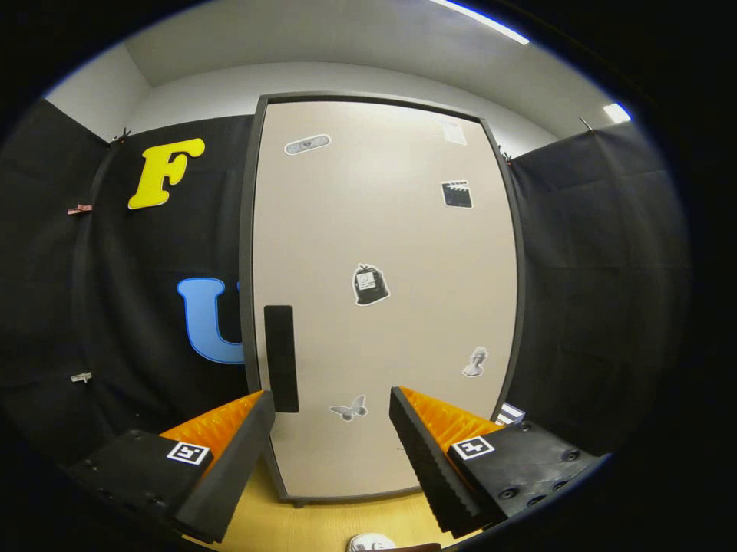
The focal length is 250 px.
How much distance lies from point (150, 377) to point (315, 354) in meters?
0.737

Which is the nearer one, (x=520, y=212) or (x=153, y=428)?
(x=153, y=428)

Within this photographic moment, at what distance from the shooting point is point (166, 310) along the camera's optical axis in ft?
1.860

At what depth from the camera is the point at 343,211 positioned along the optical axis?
272 mm

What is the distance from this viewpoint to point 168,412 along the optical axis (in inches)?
20.63

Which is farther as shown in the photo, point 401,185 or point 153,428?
point 153,428

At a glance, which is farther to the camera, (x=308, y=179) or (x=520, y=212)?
(x=520, y=212)

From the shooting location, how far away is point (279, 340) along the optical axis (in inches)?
10.14

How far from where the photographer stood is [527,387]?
839 mm

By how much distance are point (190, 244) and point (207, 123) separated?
545mm

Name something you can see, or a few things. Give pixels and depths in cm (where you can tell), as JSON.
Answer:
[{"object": "pale shoe", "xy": [370, 543]}, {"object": "wooden floor", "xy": [309, 525]}, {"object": "dark handle", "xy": [281, 358], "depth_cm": 25.7}, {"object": "shoe cabinet door", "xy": [427, 297], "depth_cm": 28.2}]

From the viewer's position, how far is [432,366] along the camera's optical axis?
0.929ft

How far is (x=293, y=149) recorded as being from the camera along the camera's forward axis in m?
0.268

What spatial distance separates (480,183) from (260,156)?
292 mm

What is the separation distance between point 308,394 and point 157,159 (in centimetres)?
95.3

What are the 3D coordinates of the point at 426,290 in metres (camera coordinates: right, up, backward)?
(0.067, -0.019, -0.282)

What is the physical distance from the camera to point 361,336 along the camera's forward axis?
270 millimetres

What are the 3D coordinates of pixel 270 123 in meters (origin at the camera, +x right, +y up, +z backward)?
(-0.123, 0.246, -0.266)
